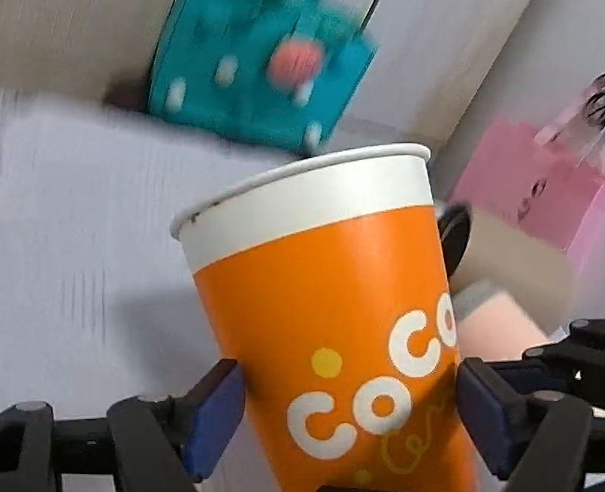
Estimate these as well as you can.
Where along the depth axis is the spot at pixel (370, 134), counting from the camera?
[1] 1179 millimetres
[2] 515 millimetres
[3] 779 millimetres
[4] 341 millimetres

[1] 1179 millimetres

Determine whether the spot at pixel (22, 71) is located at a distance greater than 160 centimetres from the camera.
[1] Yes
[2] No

[2] No

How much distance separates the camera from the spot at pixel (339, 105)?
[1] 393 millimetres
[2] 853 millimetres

[2] 853 millimetres

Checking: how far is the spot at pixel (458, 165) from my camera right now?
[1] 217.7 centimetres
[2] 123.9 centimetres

[2] 123.9 centimetres

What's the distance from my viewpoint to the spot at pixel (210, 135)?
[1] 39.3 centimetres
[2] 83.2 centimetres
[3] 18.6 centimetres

[2] 83.2 centimetres

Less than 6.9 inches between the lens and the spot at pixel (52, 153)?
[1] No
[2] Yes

[1] No

